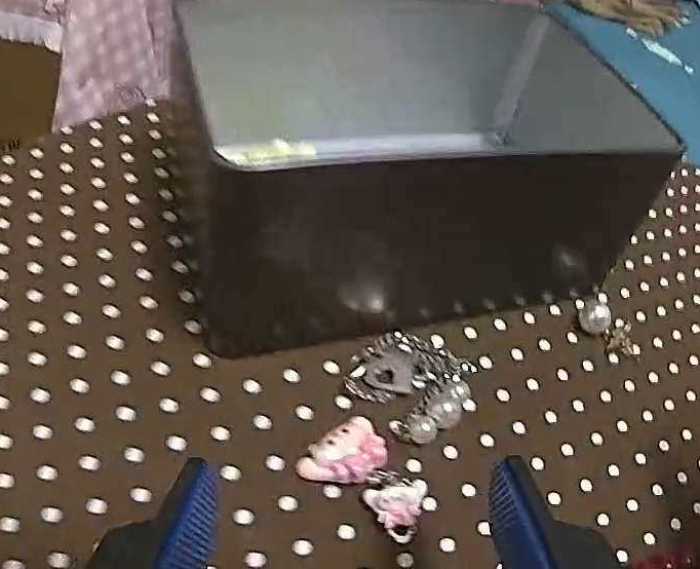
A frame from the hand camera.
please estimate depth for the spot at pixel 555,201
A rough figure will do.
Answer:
Approximately 7 in.
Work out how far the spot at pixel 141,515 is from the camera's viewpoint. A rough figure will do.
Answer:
Approximately 6 in.
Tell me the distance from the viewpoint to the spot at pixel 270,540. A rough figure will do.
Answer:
Approximately 6 in.
